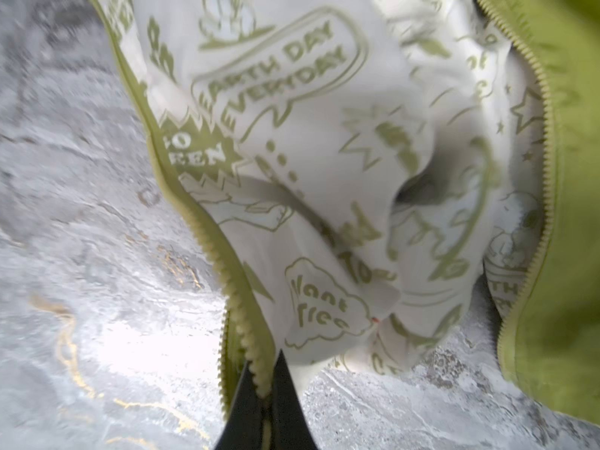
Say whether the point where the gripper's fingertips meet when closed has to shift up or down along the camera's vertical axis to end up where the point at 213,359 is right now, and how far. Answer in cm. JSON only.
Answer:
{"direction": "down", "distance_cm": 3.9}

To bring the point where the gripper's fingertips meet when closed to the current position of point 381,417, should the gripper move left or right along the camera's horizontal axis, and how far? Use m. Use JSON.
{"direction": "right", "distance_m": 0.072}

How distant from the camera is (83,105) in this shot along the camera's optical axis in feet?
0.500

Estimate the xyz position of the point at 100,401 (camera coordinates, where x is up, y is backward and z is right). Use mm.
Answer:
(-109, -151, -132)

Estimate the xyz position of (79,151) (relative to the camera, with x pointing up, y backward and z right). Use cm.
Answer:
(4.7, -15.1, -15.0)

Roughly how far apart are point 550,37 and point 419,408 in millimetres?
242

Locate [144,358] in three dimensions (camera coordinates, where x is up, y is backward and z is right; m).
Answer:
(-0.084, -0.158, -0.105)

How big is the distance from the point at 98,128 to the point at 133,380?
16.2 centimetres

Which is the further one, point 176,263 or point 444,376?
point 444,376

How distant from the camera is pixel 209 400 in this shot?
0.551 ft

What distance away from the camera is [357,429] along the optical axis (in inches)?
7.59

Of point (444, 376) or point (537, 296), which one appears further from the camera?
point (444, 376)

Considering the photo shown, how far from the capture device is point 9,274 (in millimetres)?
139

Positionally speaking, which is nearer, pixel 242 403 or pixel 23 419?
pixel 242 403

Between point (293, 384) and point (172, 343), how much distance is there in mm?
126

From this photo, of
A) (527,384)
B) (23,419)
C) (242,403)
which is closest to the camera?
(242,403)

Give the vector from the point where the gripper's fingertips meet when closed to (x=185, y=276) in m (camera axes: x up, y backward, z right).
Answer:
(0.015, -0.072, -0.066)

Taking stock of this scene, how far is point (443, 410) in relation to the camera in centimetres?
21.0

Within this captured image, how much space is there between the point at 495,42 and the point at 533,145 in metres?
0.062

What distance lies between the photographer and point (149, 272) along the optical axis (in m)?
0.160

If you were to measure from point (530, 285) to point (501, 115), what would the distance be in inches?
3.98

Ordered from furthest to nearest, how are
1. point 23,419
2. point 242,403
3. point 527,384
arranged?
point 527,384 > point 23,419 > point 242,403

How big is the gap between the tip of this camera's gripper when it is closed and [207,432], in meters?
0.122

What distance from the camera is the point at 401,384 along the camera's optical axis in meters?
0.202

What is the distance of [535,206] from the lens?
0.584 ft

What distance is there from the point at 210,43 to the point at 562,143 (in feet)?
0.651

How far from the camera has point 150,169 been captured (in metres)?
0.162
